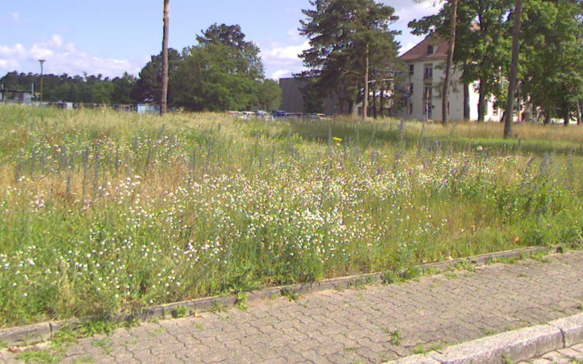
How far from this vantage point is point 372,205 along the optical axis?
6.22 meters

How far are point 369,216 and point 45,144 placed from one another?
9.61m

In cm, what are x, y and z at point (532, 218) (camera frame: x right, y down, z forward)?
(266, 36, 699)

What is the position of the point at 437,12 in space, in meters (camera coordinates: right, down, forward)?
(14.39, -16.22, 59.18)

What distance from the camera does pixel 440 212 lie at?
22.2 feet

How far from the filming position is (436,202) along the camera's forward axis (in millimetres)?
6836

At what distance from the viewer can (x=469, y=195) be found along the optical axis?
24.7 feet

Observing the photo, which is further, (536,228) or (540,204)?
(540,204)

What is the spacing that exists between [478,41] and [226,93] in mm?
30760

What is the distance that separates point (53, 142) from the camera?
1308cm

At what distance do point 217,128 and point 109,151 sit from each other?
249cm

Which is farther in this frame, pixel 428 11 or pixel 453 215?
pixel 428 11

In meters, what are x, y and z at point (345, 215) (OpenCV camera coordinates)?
(0.55, 0.32, 6.37)

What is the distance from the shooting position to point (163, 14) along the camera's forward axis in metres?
42.5

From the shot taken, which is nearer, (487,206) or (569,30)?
(487,206)

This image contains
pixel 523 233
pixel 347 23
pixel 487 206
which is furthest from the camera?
pixel 347 23

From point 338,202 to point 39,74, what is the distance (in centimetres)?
4796

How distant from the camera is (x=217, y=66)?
75.6 m

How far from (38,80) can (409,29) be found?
36582 millimetres

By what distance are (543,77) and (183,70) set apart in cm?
4260

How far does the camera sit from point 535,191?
25.8ft

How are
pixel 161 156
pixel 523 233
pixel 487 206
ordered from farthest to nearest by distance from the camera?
1. pixel 161 156
2. pixel 487 206
3. pixel 523 233

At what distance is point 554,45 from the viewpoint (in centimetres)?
6574
